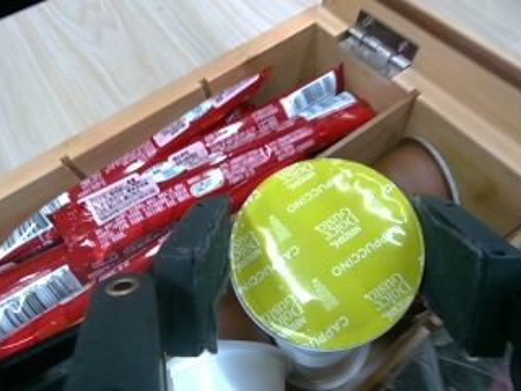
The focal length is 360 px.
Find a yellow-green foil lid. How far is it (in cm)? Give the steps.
Pixel: (326, 245)
Opposite edges: (232, 254), (422, 254)
Size in pixels = 422 - 232 = 190 px
True size ≈ 4.6 cm
Distance = focal length · true size / size in pixels = 360 · 4.6 / 190 = 8.7 cm
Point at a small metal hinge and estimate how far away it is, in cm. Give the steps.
Pixel: (376, 44)
Opposite edges: (367, 64), (390, 29)
Size in pixels = √((390 - 367)² + (64 - 29)²) = 42 px
True size ≈ 1.9 cm
Distance = focal length · true size / size in pixels = 360 · 1.9 / 42 = 16.3 cm
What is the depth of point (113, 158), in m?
0.161
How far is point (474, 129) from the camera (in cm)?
14.5
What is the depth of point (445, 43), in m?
0.152
